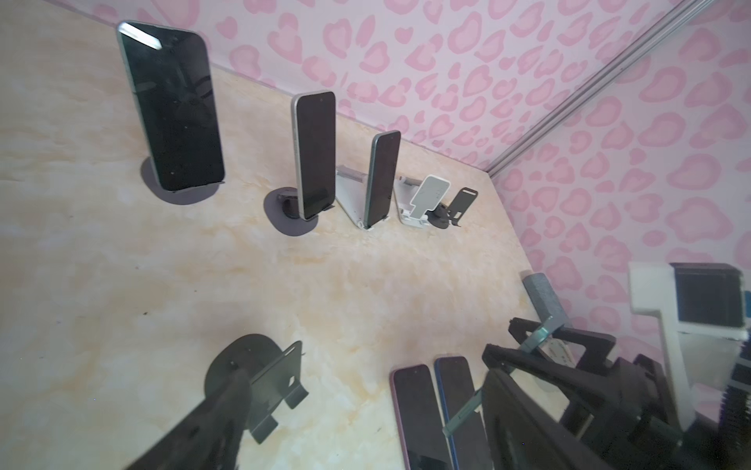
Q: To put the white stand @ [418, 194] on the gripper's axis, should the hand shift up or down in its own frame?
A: For pointing at the white stand @ [418, 194], the required vertical shift in gripper coordinates is down.
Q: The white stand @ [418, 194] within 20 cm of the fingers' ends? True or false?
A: False
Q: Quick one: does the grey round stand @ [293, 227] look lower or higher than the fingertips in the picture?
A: The grey round stand @ [293, 227] is higher in the picture.
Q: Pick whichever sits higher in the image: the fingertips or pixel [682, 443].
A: The fingertips are higher in the image.
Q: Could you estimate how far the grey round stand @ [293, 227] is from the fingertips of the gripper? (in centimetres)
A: 33.3 cm away.
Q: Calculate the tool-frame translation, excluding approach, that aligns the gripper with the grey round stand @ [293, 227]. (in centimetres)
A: Move 11.2 cm to the left and 8.5 cm down.
